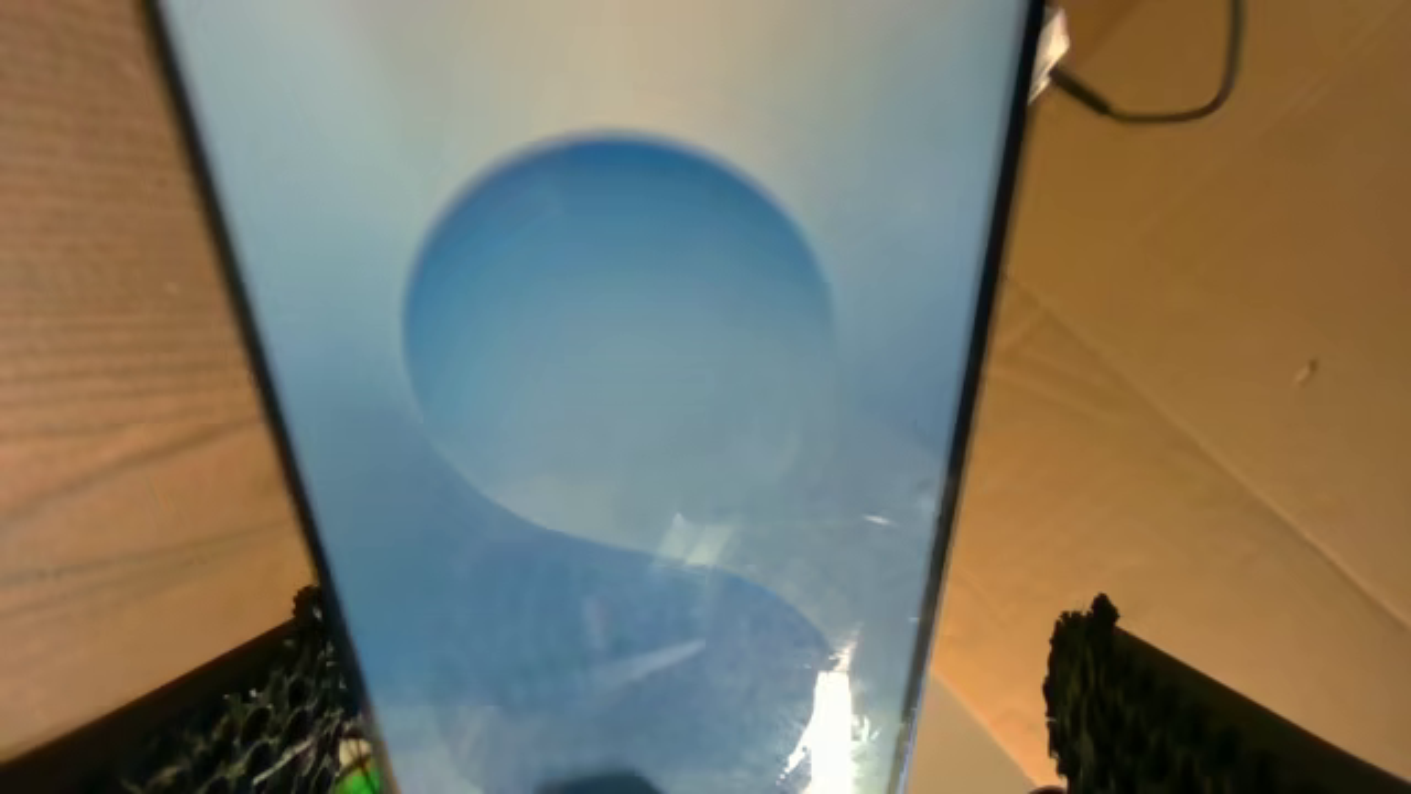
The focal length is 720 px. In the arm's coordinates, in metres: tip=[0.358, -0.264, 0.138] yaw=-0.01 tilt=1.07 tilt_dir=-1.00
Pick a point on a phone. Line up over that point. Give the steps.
Phone: at (609, 221)
Where the gripper would land: (117, 21)
Gap right in the picture ≈ 0.023 m
Gap up in the picture ≈ 0.040 m (as if seen from straight overhead; perspective puts the point's pixel below the landing spot)
Picture right, in the arm's axes = (cos(yaw), sin(yaw)) = (cos(-0.01), sin(-0.01)) = (1.000, -0.010)
Picture up, in the arm's axes = (-sin(yaw), cos(yaw)) = (0.010, 1.000)
Move = gap right × picture right + gap up × picture up = 0.023 × (1.000, -0.010) + 0.040 × (0.010, 1.000) = (0.023, 0.040) m
Target = tip + move = (0.358, -0.264) + (0.023, 0.040) = (0.381, -0.224) m
Length of the move = √(0.023² + 0.040²) = 0.046 m
Already lined up (within 0.02 m)? 0.046 ≥ 0.02, so no
